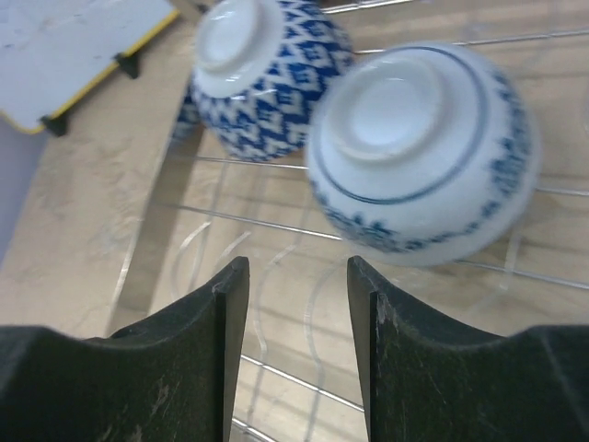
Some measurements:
Query: From the jaws, how far left or right is the bowl at [424, 152]? In millimeters, please. No need to be exact.
Result: right 50 millimetres
